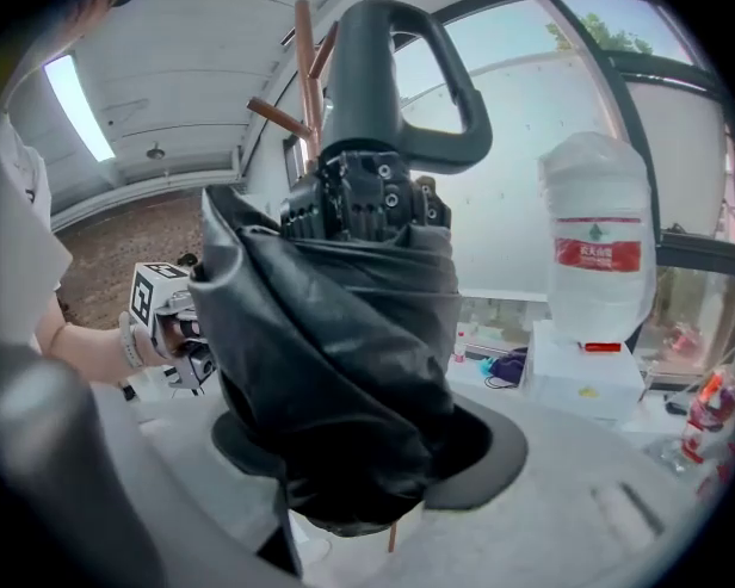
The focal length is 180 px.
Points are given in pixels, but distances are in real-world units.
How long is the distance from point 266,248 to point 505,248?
985mm

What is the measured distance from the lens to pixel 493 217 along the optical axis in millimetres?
719

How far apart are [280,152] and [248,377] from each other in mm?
2438

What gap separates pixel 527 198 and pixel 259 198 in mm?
2148

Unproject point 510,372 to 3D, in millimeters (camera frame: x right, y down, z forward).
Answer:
(711, 399, 721)

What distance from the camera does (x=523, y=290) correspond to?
71.7 centimetres

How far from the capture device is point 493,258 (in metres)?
0.784

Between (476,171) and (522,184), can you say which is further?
(476,171)

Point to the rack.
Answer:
(306, 60)

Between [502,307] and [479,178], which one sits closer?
[479,178]

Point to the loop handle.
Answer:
(401,72)

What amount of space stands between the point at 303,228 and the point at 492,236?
0.966 metres

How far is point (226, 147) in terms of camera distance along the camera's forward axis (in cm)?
151.1

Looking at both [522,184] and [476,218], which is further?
[476,218]

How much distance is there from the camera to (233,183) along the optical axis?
190.7 centimetres

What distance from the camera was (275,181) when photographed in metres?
1.640

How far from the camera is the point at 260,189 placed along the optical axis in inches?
70.18

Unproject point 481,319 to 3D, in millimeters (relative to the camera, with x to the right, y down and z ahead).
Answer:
(700, 158, 994)

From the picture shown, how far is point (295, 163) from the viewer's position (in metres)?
1.618
